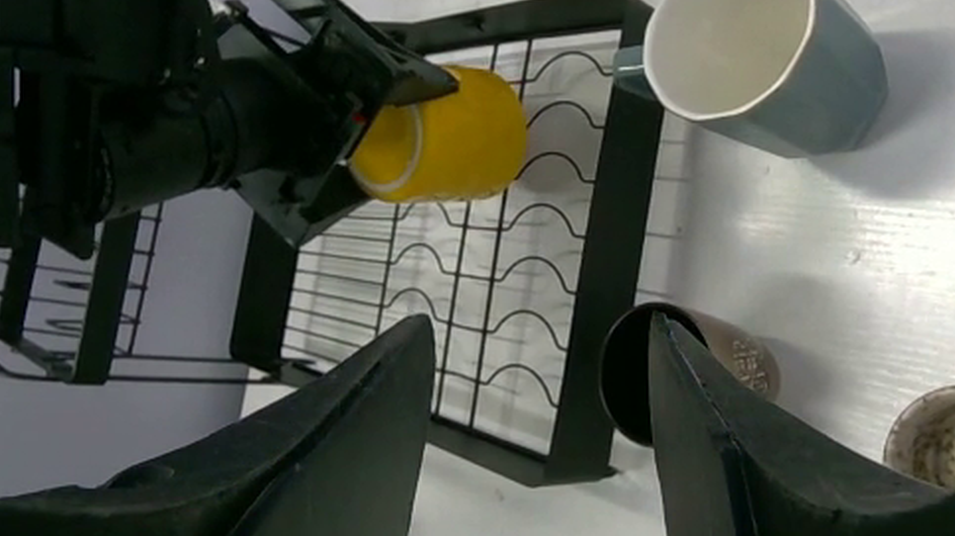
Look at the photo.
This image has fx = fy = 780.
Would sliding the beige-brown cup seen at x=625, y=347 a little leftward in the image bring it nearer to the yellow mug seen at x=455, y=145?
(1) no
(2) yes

(2)

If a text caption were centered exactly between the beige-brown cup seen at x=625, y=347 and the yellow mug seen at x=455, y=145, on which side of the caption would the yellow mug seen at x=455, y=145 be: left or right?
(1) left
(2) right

(1)

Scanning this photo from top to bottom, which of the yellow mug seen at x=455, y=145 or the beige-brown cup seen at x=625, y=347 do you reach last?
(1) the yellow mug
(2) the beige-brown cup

(2)

